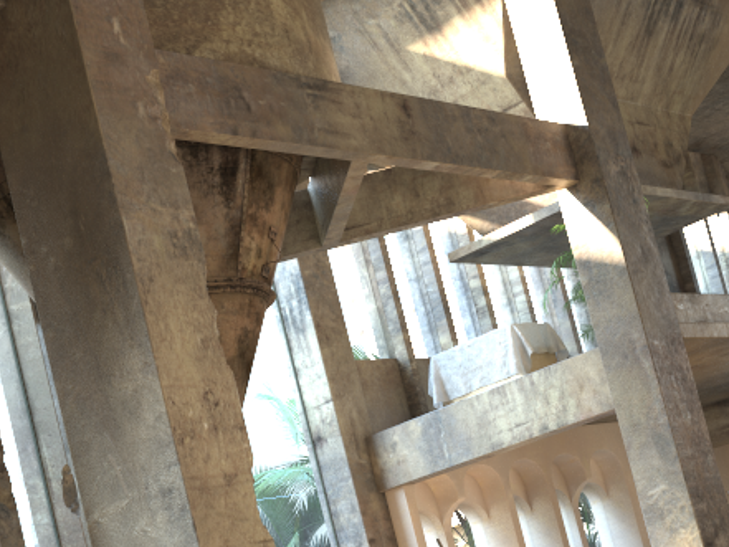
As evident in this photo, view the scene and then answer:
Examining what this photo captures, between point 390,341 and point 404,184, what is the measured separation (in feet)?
13.3

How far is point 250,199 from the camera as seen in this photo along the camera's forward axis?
13.2m

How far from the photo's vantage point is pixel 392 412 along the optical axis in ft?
61.9

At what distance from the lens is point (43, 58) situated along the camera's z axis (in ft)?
33.8

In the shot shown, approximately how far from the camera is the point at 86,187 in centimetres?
999

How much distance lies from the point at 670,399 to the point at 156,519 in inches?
276

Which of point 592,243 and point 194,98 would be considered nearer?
point 194,98

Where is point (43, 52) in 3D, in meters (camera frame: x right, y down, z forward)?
(-2.12, -1.45, 10.31)

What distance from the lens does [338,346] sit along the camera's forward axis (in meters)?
18.4

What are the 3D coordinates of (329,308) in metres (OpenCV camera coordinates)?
(-0.43, 0.45, 18.58)

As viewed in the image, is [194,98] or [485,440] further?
[485,440]

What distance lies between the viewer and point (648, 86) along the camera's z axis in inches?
804

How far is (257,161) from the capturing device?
13260 mm

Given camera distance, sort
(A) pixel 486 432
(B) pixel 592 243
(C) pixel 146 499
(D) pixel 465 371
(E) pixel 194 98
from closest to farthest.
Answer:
(C) pixel 146 499 < (E) pixel 194 98 < (B) pixel 592 243 < (A) pixel 486 432 < (D) pixel 465 371

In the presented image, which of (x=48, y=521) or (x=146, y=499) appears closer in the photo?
(x=146, y=499)

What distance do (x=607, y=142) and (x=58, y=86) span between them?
23.5ft

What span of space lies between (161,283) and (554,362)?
8899 millimetres

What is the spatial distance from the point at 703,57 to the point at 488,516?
7.34 meters

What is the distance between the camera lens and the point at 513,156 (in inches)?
583

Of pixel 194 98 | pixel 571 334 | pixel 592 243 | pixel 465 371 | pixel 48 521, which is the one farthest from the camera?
pixel 48 521

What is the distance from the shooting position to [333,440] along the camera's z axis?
1802 cm

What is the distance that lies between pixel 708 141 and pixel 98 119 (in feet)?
60.3

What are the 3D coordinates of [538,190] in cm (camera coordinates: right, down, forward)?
(184, -87, 1553)
